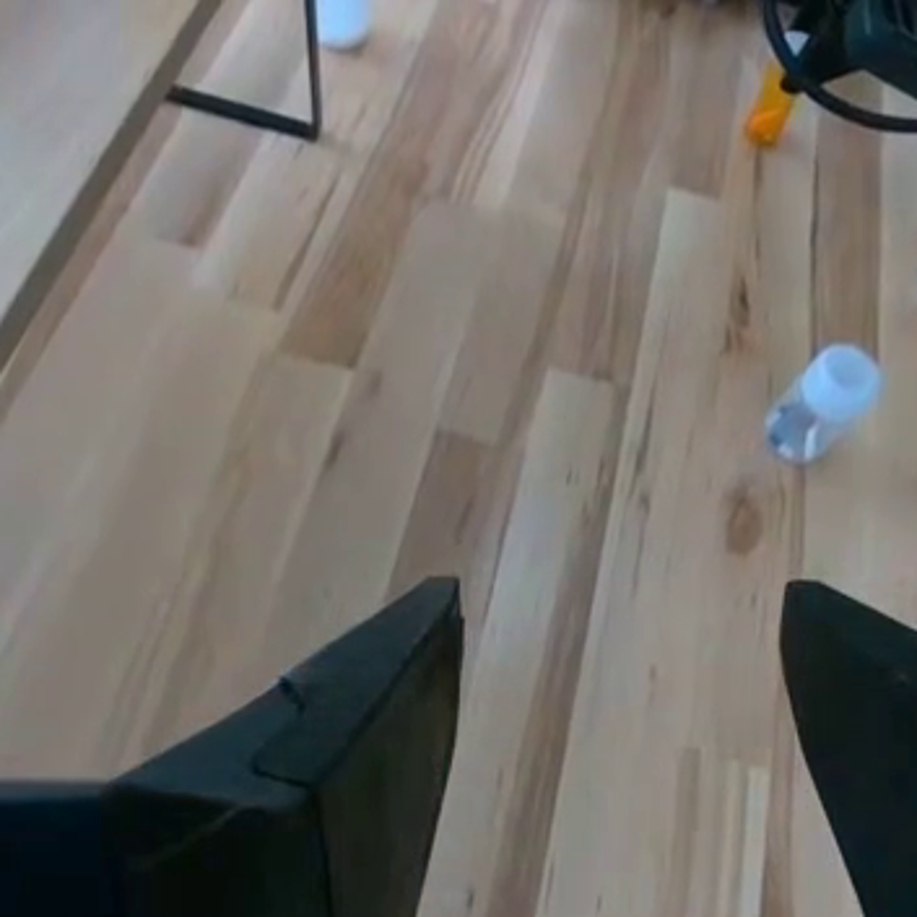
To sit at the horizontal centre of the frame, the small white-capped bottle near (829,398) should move left.
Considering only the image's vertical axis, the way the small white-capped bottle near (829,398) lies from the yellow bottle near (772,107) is down.
